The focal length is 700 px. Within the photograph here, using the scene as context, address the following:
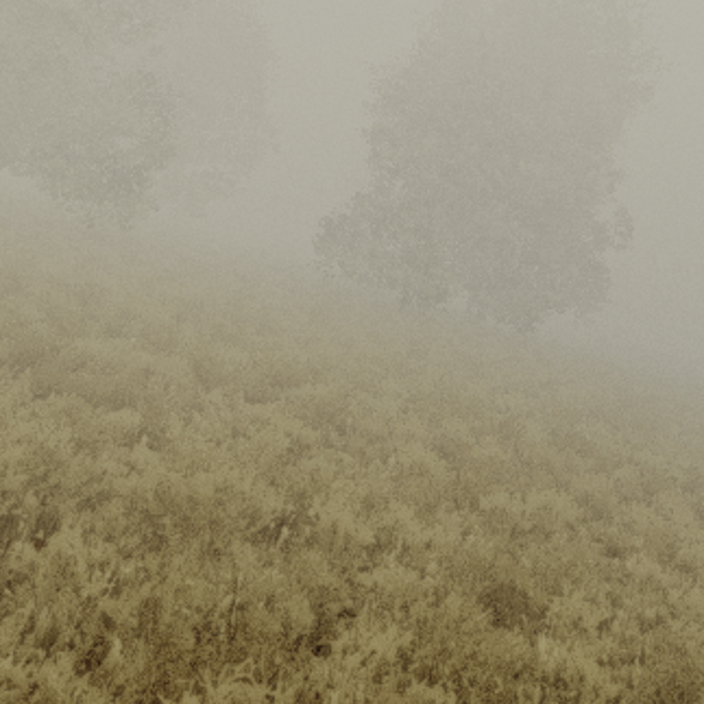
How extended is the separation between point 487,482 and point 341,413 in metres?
2.43

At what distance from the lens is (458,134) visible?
2577 cm

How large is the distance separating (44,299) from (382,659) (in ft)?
31.4

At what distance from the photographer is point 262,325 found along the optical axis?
55.1ft

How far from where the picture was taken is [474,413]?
13.2 meters

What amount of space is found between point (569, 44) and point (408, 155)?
464 inches

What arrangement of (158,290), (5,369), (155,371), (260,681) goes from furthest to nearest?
(158,290) > (155,371) > (5,369) > (260,681)

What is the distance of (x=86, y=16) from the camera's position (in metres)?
26.8

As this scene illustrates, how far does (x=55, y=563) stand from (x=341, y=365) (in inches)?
386

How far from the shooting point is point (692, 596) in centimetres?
650

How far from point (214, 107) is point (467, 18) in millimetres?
14553

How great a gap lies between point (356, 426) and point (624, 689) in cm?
539

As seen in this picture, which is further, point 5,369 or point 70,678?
point 5,369

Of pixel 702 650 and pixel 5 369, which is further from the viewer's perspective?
pixel 5 369

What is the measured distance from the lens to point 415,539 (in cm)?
684

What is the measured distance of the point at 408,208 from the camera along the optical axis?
26557mm

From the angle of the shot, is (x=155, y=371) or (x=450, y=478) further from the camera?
(x=155, y=371)

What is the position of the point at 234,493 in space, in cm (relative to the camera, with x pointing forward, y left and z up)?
(664, 95, -116)

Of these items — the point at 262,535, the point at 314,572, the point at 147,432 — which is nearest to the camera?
the point at 314,572

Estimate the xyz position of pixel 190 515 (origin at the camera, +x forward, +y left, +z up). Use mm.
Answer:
(5901, 1157, -1178)
